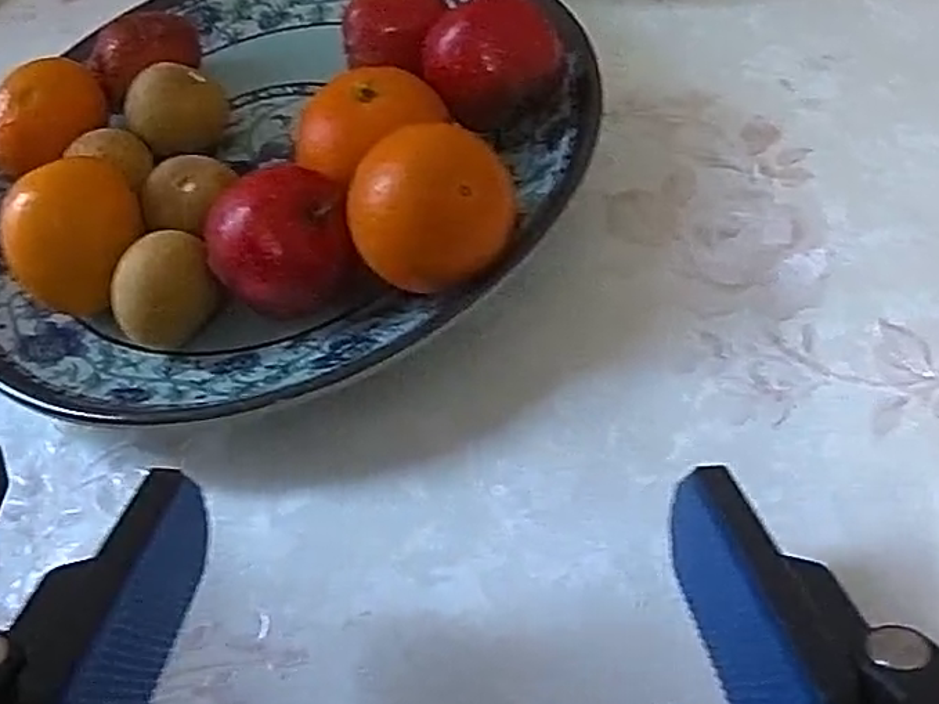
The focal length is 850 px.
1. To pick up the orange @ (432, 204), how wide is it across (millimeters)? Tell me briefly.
Edge to edge, the orange @ (432, 204) spans 31 mm.
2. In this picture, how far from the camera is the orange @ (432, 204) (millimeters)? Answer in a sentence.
The distance from the camera to the orange @ (432, 204) is 149 mm.
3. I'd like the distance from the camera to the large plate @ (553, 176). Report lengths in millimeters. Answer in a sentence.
From where the picture was taken, the large plate @ (553, 176) is about 180 mm away.
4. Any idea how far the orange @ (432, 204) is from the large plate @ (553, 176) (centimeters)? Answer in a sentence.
Between the orange @ (432, 204) and the large plate @ (553, 176), the distance is 4.1 cm.
